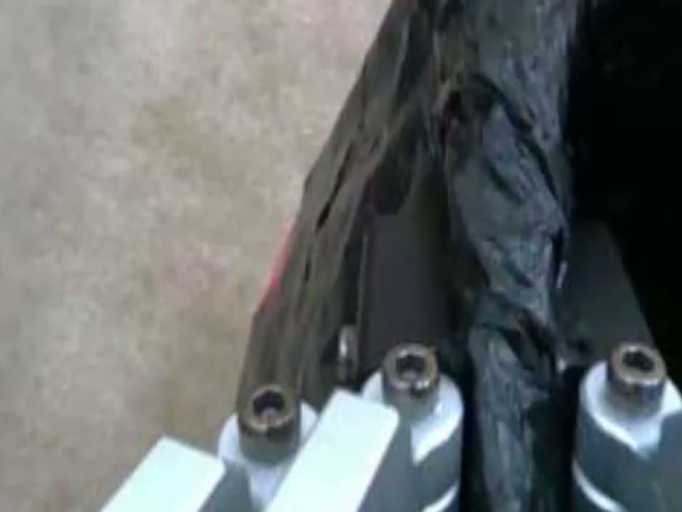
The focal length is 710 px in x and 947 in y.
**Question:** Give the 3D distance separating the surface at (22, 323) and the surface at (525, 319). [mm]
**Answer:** 434 mm

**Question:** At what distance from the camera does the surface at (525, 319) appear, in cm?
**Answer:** About 8.1 cm.

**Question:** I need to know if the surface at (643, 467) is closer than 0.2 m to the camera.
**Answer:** yes

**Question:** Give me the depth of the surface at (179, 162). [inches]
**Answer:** The depth is 22.3 in.

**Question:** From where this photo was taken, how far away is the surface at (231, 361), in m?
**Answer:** 0.500 m from the camera.

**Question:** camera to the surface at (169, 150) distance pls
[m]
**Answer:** Around 0.567 m.

